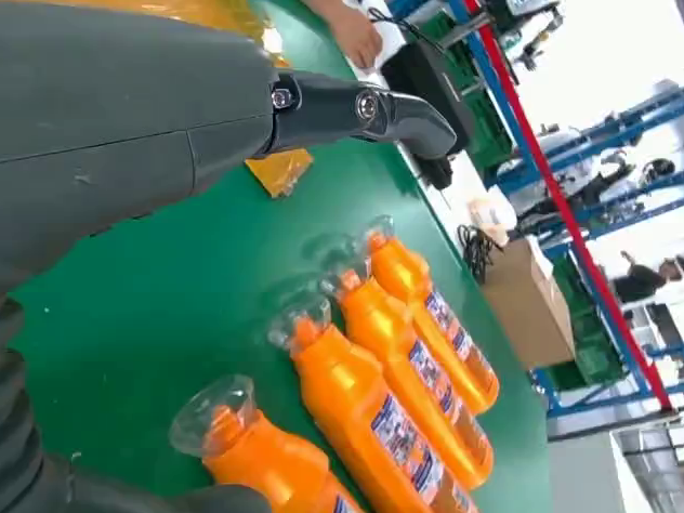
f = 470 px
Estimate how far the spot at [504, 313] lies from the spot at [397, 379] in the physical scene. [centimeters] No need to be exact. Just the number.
53

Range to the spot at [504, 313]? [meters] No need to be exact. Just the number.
0.90

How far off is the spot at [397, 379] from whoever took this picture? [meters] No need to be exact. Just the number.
0.43

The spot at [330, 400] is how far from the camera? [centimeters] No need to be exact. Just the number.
36

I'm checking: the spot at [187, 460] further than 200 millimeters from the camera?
yes

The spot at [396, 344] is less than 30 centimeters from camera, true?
no

